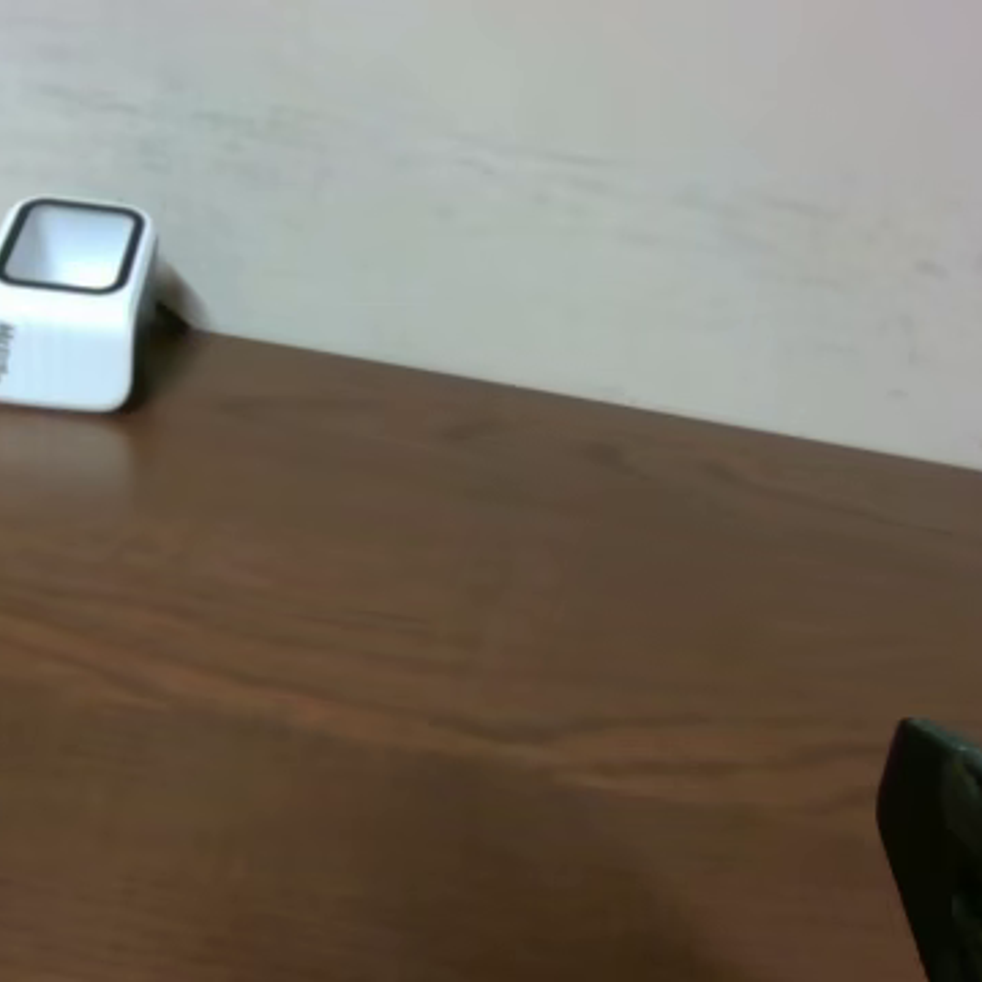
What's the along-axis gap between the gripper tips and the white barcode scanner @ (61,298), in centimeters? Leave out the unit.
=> 38.4
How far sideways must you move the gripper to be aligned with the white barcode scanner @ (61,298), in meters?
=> left: 0.189
